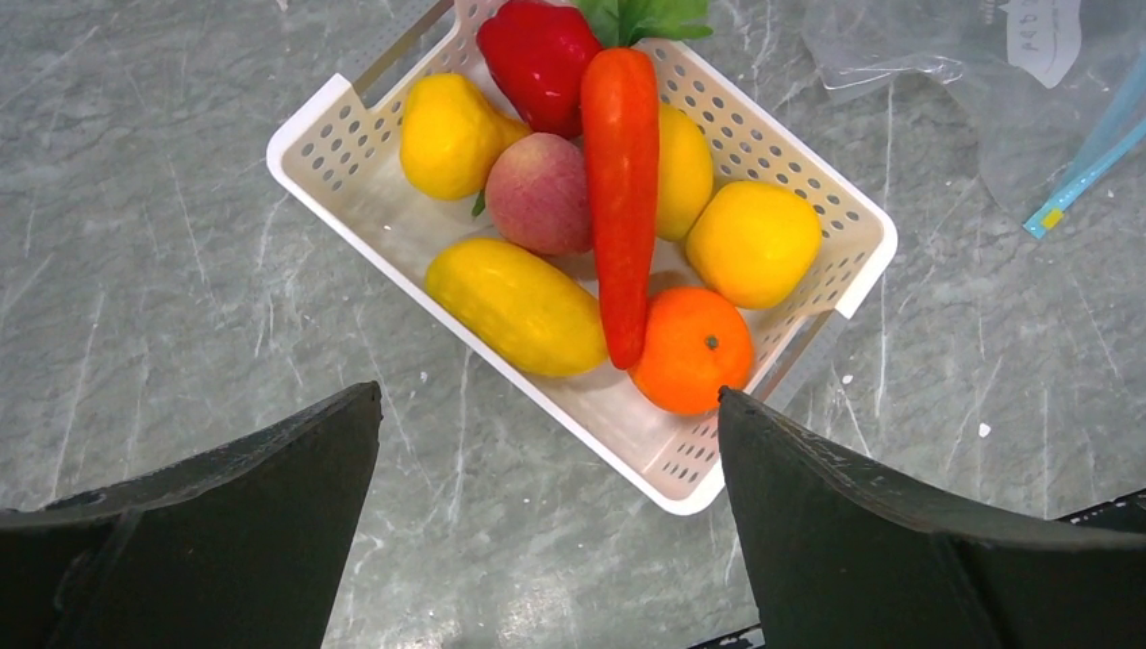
1. If the robot picked up the orange near (698, 354) and carried it over to the red pepper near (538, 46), would it move up or down in the image?
Up.
2. Is the orange near (698, 354) too wide for the jaws at an opening of 1.8in?
Yes.
3. Up or down: where is the white slotted basket near (331, 149) in the image relative to the red pepper?
Down.
4. To get to the orange near (698, 354) in this view, which way must the white slotted basket near (331, 149) slide, left or right?
Right.
5. To get to the white slotted basket near (331, 149), must the red pepper move right or left in the picture?
Left.
